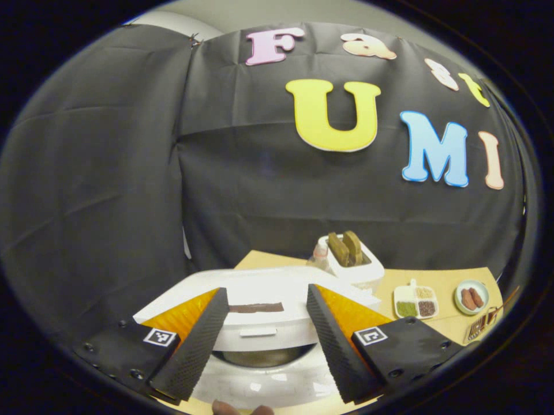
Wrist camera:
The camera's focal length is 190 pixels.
Question: the spot at column 148, row 207 further than 100 centimetres from cam
Return a boolean.
Answer: False

Question: How far is the spot at column 238, row 221 from me, looking through this camera?
Answer: Roughly 79.9 centimetres

Question: Camera distance of the spot at column 183, row 181?
Answer: Roughly 81.5 centimetres

Question: How far away does the spot at column 364, row 87 sit from the point where this was shot?
Answer: Roughly 49.9 centimetres

Question: Does the spot at column 374, row 278 or the spot at column 385, row 263 sit farther from the camera?
Answer: The spot at column 385, row 263

Question: How far away does the spot at column 309, row 202 sit from the point where this was shot?
Answer: Roughly 69.8 centimetres

